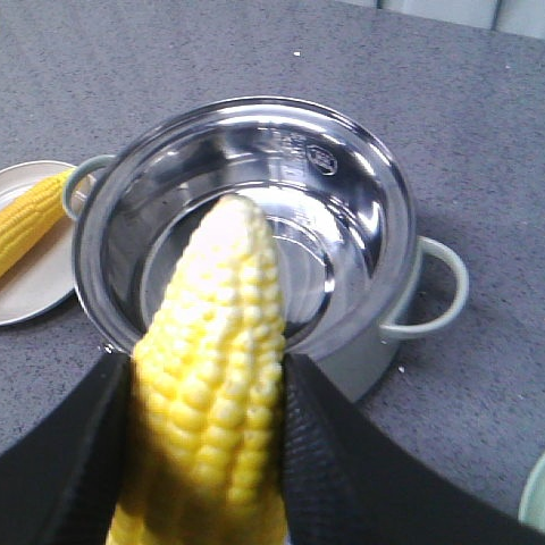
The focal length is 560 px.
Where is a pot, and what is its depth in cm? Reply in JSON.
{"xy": [327, 184], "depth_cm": 42.0}
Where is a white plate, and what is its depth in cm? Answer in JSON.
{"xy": [40, 281], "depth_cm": 51.9}
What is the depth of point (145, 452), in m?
0.108
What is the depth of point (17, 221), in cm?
52.6
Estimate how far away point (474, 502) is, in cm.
6.9
